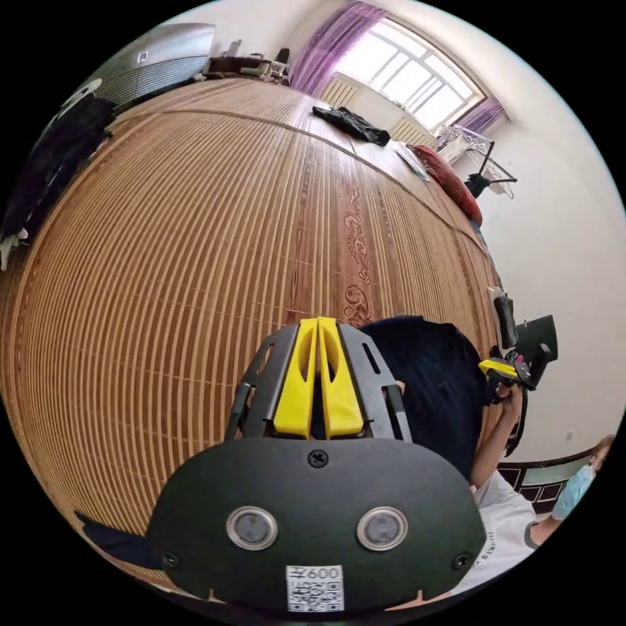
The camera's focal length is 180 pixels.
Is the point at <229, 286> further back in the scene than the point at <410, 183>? no
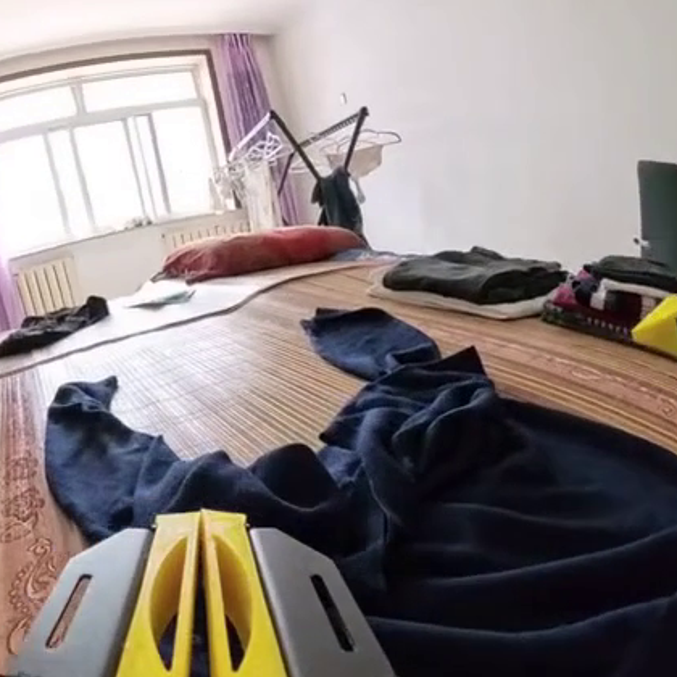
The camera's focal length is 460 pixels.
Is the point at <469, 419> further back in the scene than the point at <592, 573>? yes
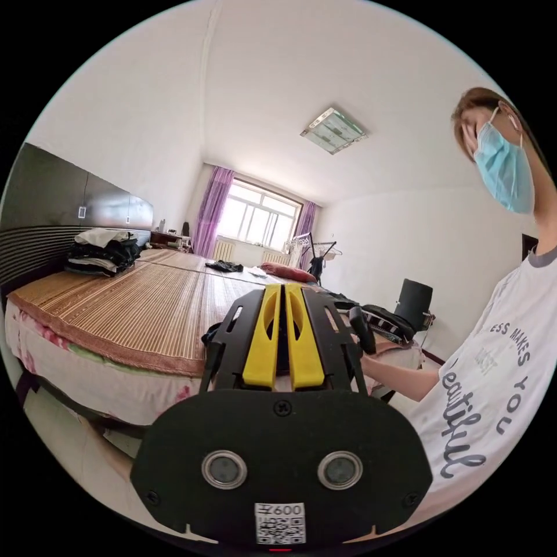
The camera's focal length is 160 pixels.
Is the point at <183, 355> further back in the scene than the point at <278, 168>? no
